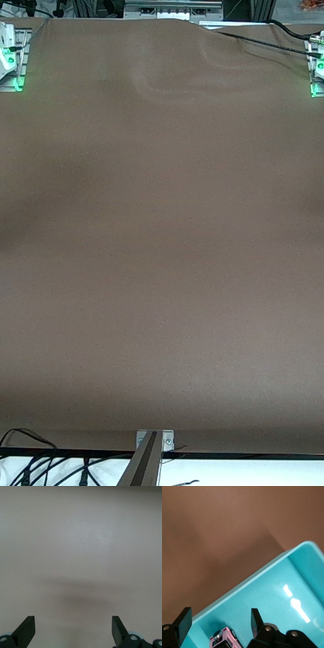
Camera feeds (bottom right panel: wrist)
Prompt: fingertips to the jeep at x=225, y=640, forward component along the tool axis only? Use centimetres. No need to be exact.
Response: 9

